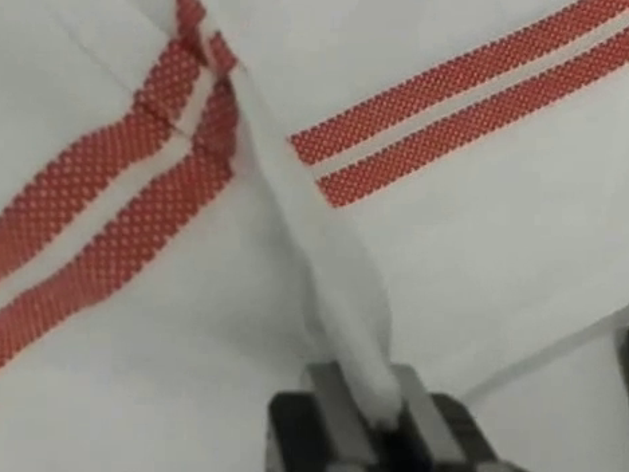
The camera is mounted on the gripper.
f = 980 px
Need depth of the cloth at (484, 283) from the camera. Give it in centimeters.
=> 31.3 cm
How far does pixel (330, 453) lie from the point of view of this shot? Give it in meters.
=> 0.140 m
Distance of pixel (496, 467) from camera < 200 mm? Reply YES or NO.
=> YES
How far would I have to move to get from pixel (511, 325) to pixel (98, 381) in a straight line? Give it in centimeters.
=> 13.1 cm
